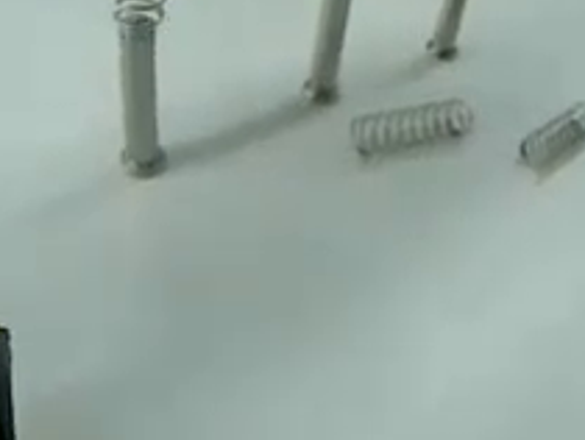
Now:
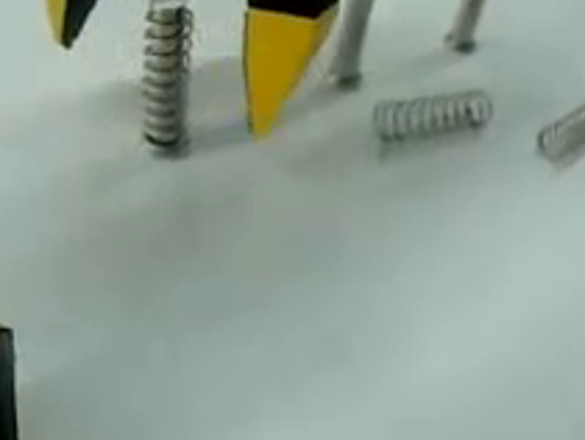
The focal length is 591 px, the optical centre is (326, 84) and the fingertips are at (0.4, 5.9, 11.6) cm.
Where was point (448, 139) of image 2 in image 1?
[428, 149]
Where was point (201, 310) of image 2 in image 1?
[183, 327]
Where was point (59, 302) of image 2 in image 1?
[48, 315]
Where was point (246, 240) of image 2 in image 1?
[225, 257]
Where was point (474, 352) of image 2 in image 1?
[457, 366]
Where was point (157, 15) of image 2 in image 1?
[129, 35]
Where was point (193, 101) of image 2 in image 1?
[167, 124]
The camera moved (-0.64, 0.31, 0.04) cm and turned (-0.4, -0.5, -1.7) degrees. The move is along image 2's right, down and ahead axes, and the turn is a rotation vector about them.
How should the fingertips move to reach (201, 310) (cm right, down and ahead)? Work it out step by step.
Same point in image 1: (183, 327)
Lens distortion: too large to triangulate
Depth: about 15.9 cm
Right of the camera: about -3.6 cm
Down from the camera: about 6.5 cm
Offset = (right, down, depth) - fingertips = (-3.6, 6.5, 15.9) - (0.4, 5.9, 11.6) = (-4.0, 0.6, 4.3) cm
Between the fingers? no
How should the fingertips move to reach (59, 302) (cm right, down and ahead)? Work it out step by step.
Same point in image 1: (48, 315)
Lens distortion: too large to triangulate
Depth: about 15.0 cm
Right of the camera: about -7.7 cm
Down from the camera: about 6.3 cm
Offset = (right, down, depth) - fingertips = (-7.7, 6.3, 15.0) - (0.4, 5.9, 11.6) = (-8.1, 0.4, 3.4) cm
Between the fingers? no
